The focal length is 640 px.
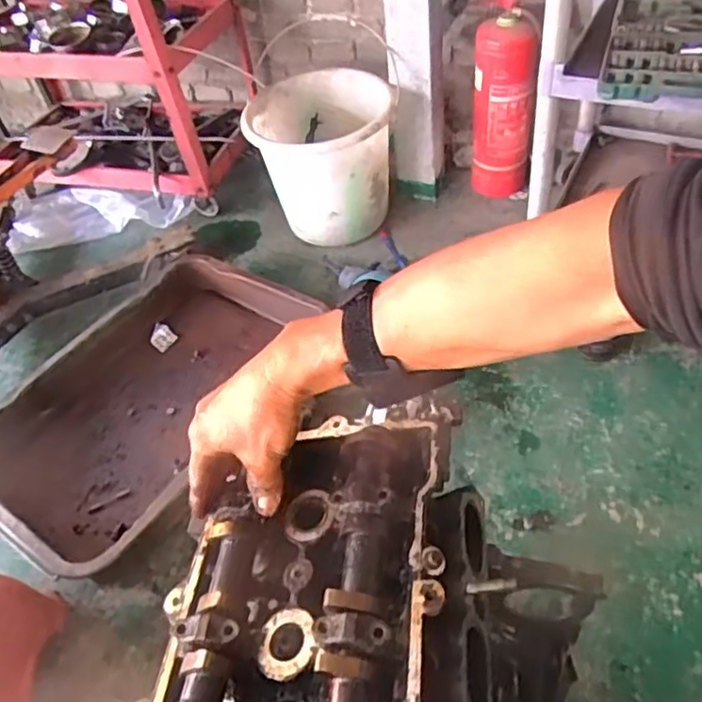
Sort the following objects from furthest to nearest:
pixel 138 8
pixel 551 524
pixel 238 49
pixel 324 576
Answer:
1. pixel 238 49
2. pixel 138 8
3. pixel 551 524
4. pixel 324 576

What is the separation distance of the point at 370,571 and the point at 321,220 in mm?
1062

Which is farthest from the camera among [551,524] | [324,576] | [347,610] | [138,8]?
[138,8]

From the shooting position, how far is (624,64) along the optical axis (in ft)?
3.23

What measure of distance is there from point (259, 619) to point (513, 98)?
1.21 meters

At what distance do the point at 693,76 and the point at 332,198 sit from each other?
687 millimetres

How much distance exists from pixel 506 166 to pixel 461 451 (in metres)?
0.73

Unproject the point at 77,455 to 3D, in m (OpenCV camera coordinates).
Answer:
(-0.488, 0.185, 1.154)

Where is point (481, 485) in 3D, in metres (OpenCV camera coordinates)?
(0.211, 0.215, 1.040)

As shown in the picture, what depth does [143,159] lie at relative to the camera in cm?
155.6

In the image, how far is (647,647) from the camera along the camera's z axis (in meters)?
0.88

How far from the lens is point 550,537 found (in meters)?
0.98

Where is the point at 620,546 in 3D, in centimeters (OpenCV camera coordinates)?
(40.0, 28.7, 96.7)

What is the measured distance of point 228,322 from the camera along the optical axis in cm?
133.2

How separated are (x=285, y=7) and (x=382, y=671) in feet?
4.76

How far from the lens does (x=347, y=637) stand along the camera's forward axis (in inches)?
14.85

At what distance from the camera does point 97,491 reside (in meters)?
1.11

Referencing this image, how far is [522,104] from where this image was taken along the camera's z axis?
4.400 ft

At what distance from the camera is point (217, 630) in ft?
1.35

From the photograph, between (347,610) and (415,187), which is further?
(415,187)

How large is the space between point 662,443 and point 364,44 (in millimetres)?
1117

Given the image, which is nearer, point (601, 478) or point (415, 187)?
point (601, 478)

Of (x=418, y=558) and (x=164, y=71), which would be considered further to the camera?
(x=164, y=71)
